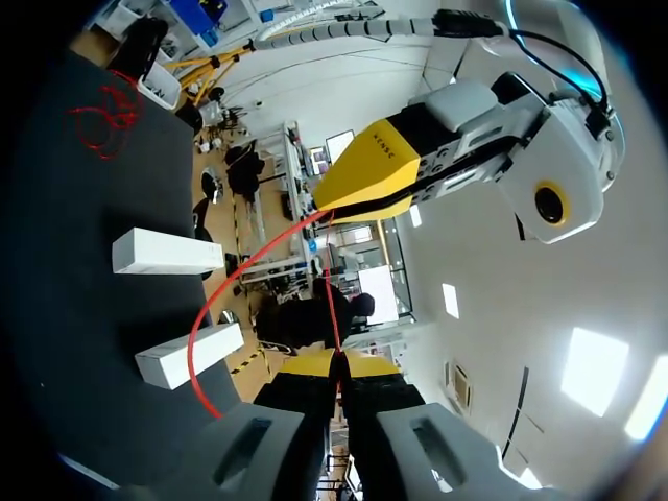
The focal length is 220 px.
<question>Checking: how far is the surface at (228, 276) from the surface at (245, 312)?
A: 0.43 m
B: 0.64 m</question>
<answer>A</answer>
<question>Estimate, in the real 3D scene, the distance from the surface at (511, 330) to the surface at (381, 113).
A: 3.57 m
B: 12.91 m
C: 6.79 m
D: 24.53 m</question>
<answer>A</answer>
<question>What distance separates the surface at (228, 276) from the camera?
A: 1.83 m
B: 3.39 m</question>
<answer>A</answer>
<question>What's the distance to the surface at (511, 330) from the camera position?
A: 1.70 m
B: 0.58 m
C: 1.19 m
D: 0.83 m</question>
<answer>A</answer>
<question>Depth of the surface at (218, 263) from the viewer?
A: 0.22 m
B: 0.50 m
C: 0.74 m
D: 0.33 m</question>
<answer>B</answer>
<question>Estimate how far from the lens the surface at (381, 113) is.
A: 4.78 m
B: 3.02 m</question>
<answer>B</answer>
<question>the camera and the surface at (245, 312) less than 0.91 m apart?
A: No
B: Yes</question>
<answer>A</answer>
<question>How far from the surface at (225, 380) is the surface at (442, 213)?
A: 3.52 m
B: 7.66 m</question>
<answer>A</answer>
